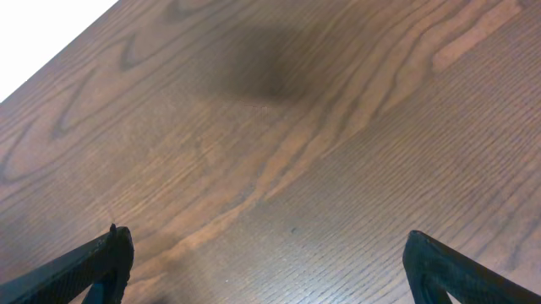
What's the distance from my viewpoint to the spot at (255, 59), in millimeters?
326 millimeters
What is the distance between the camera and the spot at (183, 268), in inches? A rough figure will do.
12 inches
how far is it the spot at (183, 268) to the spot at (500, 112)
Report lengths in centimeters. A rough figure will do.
36 centimeters
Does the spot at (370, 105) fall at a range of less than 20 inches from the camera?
yes
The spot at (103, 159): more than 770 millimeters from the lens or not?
no
